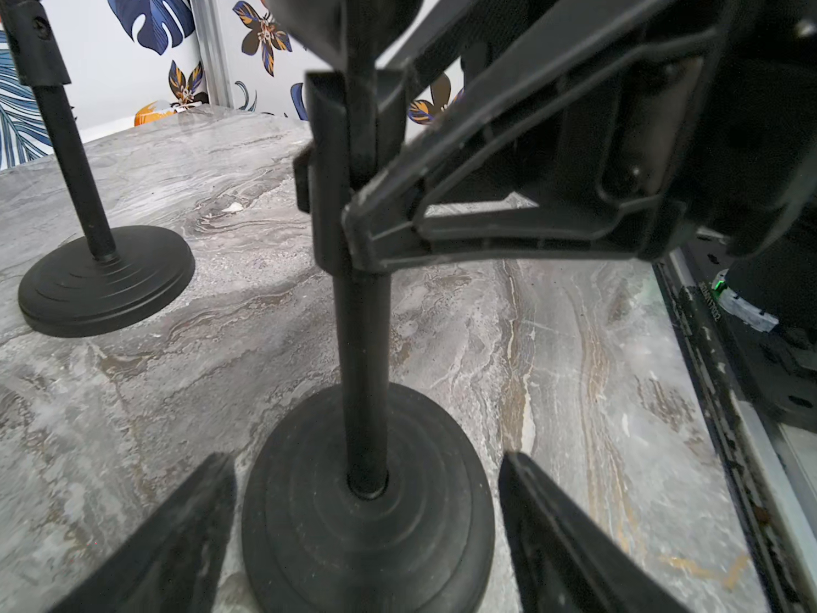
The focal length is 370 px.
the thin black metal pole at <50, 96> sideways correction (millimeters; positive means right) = -193
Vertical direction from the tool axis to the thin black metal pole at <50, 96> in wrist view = up
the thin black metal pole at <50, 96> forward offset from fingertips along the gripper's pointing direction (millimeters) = 179
